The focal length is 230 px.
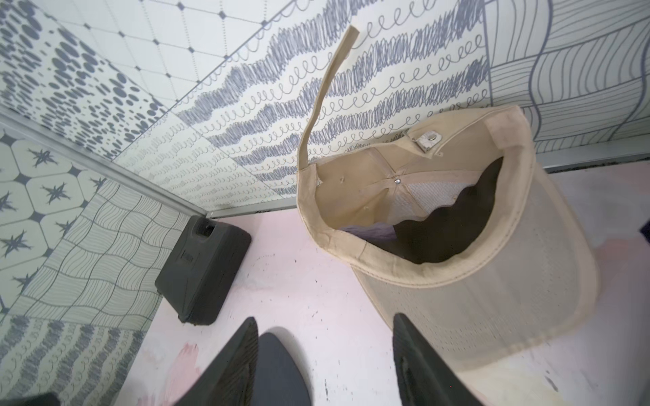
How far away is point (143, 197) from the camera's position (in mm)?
668

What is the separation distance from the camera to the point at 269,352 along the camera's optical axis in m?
0.328

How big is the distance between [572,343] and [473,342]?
0.236 ft

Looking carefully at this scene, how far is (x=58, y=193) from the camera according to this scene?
1.760ft

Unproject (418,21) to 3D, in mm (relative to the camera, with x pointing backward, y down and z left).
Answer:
(-195, -142, -83)

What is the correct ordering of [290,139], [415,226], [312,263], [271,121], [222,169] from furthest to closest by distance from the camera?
[222,169], [312,263], [290,139], [271,121], [415,226]

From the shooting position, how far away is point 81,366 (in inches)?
20.90

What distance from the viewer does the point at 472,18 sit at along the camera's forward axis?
187 millimetres

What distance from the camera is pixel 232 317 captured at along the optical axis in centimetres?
44.1

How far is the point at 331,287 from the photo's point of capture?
1.129 feet

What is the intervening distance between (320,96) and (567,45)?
0.714 ft

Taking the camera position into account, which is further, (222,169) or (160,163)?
(160,163)

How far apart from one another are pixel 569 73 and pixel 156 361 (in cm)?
81.6

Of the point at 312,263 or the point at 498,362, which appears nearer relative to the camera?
the point at 498,362

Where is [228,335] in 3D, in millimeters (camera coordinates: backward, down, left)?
(-425, 239, 176)

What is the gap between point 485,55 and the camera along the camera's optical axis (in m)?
0.206

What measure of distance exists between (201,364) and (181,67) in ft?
1.552

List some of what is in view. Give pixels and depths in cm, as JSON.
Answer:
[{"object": "black case", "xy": [204, 271], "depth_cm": 45.1}, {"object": "strap", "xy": [321, 95], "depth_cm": 26.0}]
